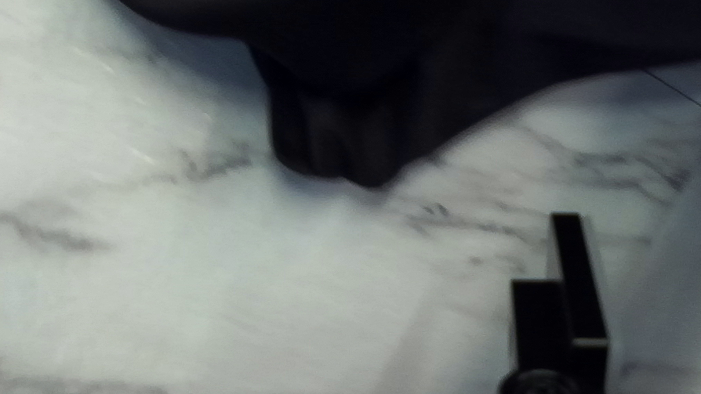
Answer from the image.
the depth at pixel column 517, row 197?
31.3 cm.

the depth at pixel column 185, row 24?
20.5 cm.

the depth at pixel column 437, row 262?
31.1 cm.

the depth at pixel column 12, row 339?
26.6 cm.

the depth at pixel column 551, row 15?
23.9 cm.

